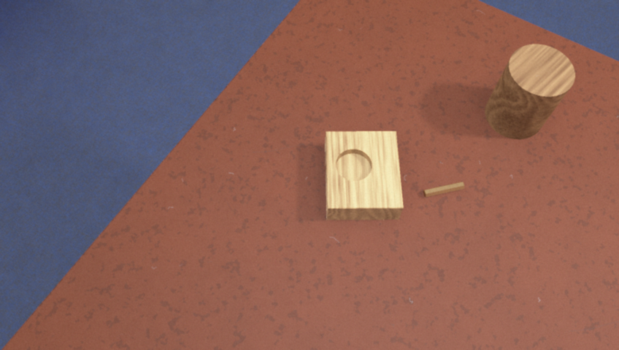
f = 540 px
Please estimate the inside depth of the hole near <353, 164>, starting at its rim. About 0.008 meters
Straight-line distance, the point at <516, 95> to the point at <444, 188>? About 0.094 meters
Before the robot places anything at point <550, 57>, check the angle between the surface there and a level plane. About 0 deg
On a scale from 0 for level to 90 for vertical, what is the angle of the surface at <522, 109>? About 90 deg
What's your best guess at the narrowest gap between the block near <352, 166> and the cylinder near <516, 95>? About 0.092 meters
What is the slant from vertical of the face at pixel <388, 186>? About 90 deg
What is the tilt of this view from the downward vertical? About 27 deg
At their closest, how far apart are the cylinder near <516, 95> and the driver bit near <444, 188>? About 0.064 meters
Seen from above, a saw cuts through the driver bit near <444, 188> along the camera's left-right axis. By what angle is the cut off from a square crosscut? About 76 deg
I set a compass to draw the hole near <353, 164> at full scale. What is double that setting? About 0.030 meters
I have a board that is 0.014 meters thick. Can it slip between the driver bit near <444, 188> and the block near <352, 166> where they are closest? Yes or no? Yes
